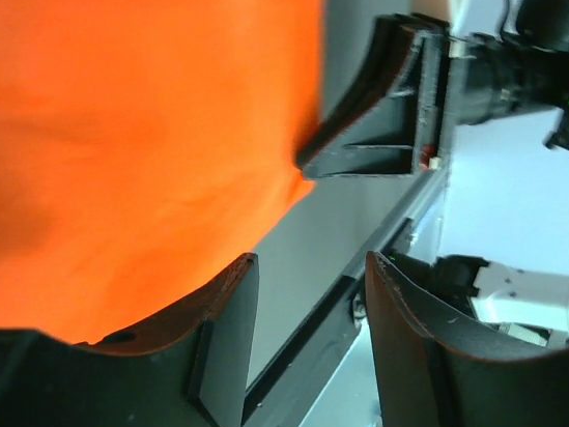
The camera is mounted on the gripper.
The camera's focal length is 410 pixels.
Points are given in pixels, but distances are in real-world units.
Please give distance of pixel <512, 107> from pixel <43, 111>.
28.9 cm

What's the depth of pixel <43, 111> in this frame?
16.1 cm

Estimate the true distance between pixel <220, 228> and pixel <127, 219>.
6.2 cm

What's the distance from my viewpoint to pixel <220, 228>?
25.0 cm

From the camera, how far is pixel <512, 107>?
28.3 cm

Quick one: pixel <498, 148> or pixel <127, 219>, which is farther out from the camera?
Pixel <498, 148>

